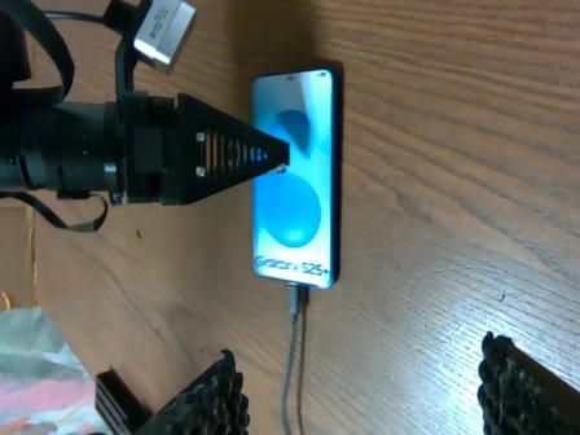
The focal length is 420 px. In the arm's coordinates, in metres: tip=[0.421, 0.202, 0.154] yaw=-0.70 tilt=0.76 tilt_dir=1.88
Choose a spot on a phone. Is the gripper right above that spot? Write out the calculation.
Phone: at (295, 97)
Where the gripper would land: (540, 286)
Error right in the picture ≈ -0.165 m
Error up in the picture ≈ 0.120 m
Picture right, in the arm's axes = (cos(yaw), sin(yaw)) = (cos(-0.70), sin(-0.70)) = (0.765, -0.644)
Picture up, in the arm's axes = (-sin(yaw), cos(yaw)) = (0.644, 0.765)
Move = error right × picture right + error up × picture up = -0.165 × (0.765, -0.644) + 0.120 × (0.644, 0.765) = (-0.049, 0.198) m
Target = tip + move = (0.421, 0.202) + (-0.049, 0.198) = (0.372, 0.400) m
Distance to move = √((-0.049)² + 0.198²) = 0.204 m
Lined up (within 0.02 m)? 0.204 ≥ 0.02, so no
